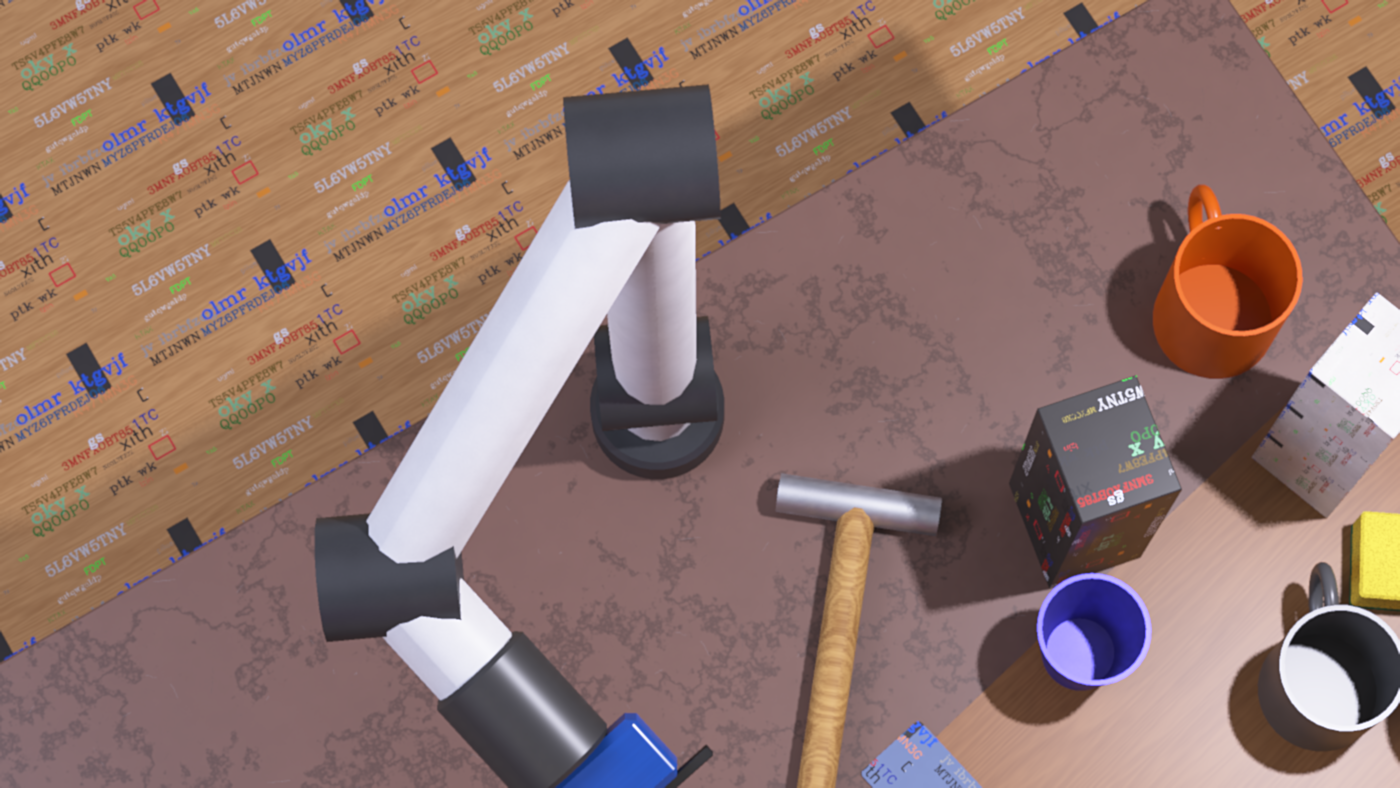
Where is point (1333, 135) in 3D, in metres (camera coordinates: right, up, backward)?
(0.605, 0.247, -2.957)

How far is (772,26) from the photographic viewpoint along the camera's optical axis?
298.9cm

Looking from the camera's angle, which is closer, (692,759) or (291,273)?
(692,759)

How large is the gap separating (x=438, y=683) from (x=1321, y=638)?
0.683m

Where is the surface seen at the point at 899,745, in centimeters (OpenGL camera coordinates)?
(13.4, -23.5, -207.2)

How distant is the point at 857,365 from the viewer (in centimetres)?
214.5

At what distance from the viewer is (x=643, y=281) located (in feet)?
5.680

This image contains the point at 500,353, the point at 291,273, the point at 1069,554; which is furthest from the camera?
the point at 291,273

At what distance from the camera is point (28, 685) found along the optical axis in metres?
2.086

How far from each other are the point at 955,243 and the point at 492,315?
0.607m

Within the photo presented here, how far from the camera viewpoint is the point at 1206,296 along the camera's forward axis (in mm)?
2153

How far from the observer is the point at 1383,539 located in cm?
207.0

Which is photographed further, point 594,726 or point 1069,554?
point 1069,554

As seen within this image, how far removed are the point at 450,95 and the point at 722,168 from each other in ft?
0.890

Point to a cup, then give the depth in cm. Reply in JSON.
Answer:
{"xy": [1092, 631], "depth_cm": 208.9}

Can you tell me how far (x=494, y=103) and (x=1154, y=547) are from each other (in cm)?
107.0

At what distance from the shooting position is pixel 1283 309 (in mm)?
2097

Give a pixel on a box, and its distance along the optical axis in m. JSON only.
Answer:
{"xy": [1093, 481], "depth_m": 1.920}

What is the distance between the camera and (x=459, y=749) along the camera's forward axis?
6.803 feet
